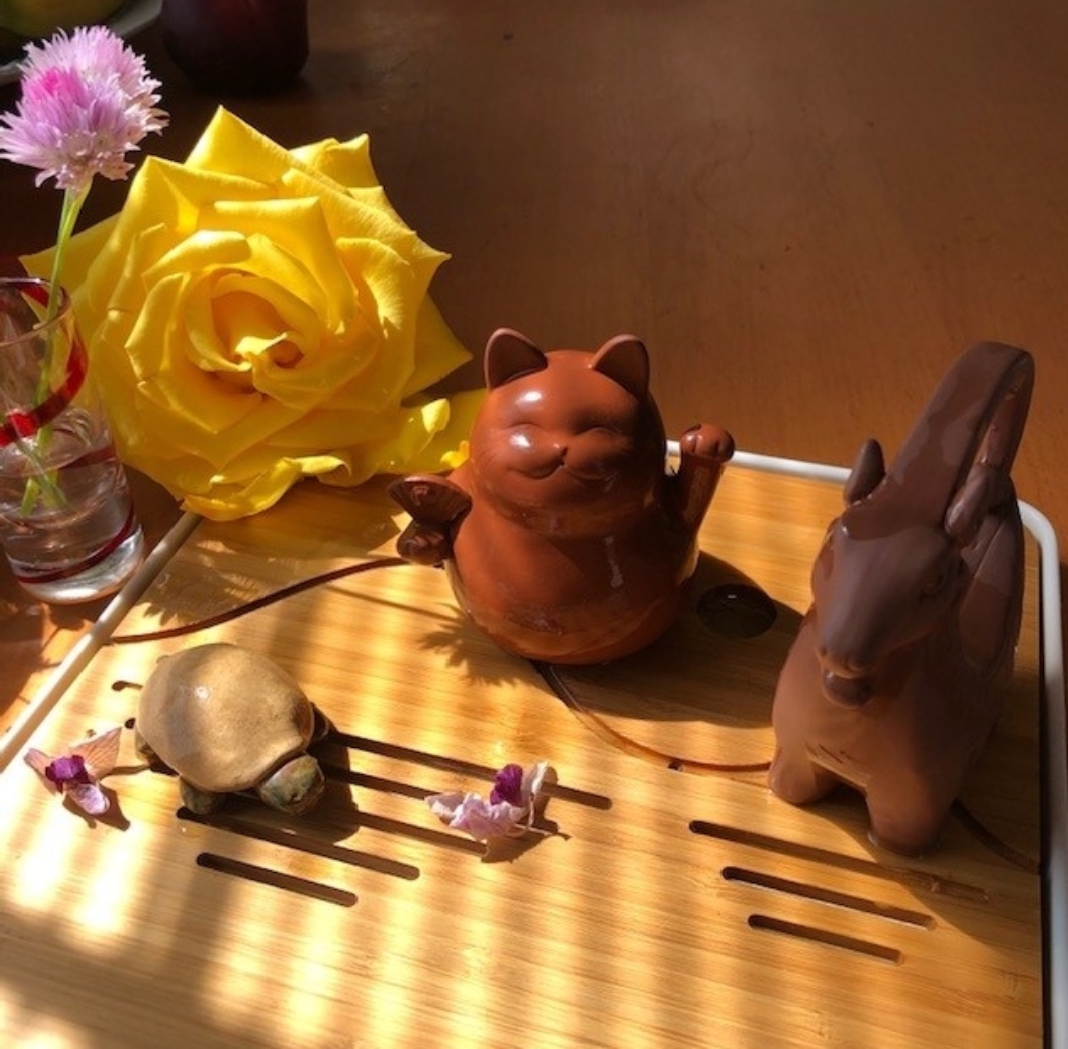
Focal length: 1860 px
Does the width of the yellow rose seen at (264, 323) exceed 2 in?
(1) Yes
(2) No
(1)
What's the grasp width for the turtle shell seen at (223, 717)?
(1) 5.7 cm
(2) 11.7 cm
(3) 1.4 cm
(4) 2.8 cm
(4)
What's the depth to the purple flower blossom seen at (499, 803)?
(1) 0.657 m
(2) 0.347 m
(2)
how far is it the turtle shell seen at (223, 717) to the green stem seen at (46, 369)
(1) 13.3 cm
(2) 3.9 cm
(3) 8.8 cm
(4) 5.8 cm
(3)
